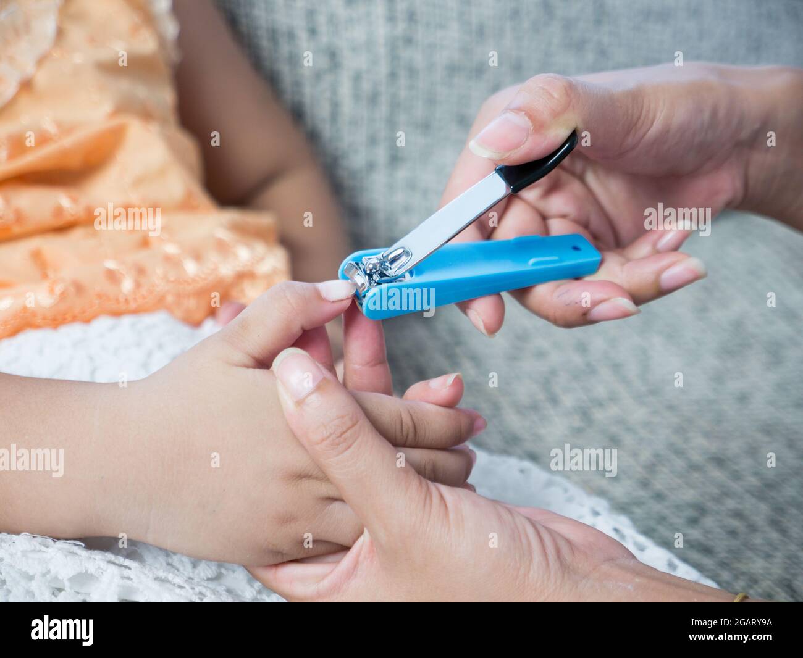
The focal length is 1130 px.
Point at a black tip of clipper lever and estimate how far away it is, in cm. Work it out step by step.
Position in the image: (535, 166)
Endpoints: (506, 182), (577, 144)
Span in pixels = sqrt((577 - 506)^2 + (182 - 144)^2) = 81 px
Actual span ≈ 2.6 cm
Distance from the camera = focal length * actual span / span in pixels = 1130 * 2.6 / 81 = 36.3 cm
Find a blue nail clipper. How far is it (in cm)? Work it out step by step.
Position in the image: (466, 262)
Endpoints: (356, 294), (580, 236)
Span in pixels = sqrt((580 - 356)^2 + (294 - 236)^2) = 231 px
Actual span ≈ 7.2 cm
Distance from the camera = focal length * actual span / span in pixels = 1130 * 7.2 / 231 = 35.2 cm
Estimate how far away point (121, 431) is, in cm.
33.0
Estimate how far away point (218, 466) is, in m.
0.329
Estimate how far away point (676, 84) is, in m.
0.405
